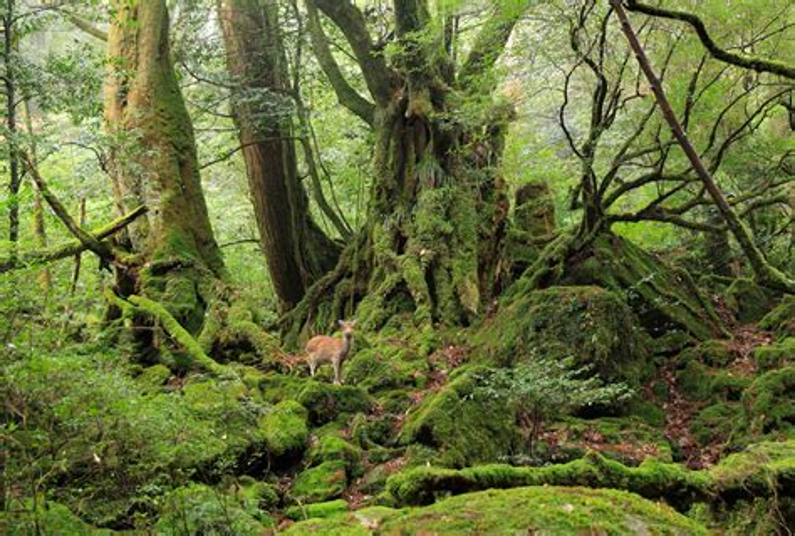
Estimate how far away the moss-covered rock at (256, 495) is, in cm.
539.5
